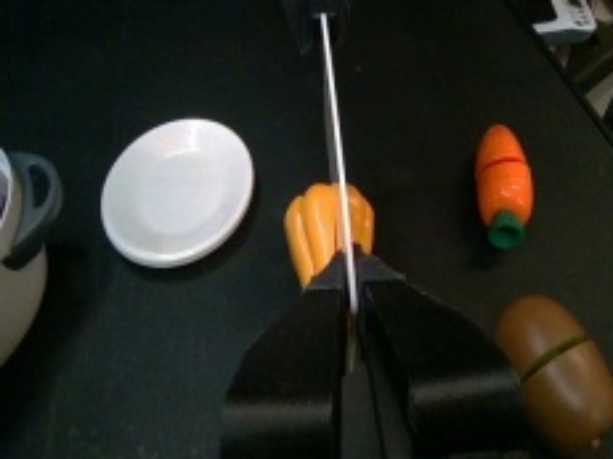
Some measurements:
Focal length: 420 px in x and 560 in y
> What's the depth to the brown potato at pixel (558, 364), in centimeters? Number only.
21.0
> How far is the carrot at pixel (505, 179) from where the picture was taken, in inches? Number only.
11.3
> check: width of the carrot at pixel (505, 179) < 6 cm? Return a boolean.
true
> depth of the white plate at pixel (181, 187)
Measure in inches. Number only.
12.3
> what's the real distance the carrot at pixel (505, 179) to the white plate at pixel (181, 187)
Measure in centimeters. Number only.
23.5
